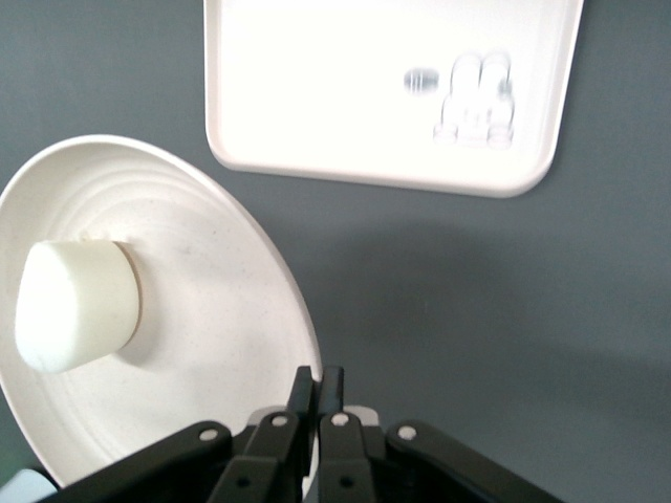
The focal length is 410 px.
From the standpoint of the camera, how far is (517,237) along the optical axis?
315 mm

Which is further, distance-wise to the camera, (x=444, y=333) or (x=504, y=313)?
(x=444, y=333)

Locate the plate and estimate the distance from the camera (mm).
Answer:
(211, 315), 176 mm

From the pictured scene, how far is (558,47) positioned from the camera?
0.277m

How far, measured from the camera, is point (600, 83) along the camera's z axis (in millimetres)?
275

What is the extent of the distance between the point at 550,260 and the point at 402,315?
13.0 centimetres

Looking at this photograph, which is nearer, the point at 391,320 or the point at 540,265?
the point at 540,265

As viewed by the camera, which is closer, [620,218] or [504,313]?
[620,218]

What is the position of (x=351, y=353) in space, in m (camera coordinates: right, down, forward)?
(0.013, 0.097, 0.391)

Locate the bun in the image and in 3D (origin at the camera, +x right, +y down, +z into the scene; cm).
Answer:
[79,304], at (-10.4, 2.1, 16.1)

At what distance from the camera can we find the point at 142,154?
0.155 meters

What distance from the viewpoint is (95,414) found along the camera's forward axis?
204 mm

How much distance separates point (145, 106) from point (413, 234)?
12.09 inches

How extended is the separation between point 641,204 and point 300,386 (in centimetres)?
27.6

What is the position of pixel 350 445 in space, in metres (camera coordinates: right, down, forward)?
(0.003, 0.051, 0.107)

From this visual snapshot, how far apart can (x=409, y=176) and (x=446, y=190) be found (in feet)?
0.103

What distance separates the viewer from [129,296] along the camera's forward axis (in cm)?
18.0

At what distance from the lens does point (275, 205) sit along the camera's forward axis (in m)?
0.388

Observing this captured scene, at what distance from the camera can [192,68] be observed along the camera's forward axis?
0.389 metres
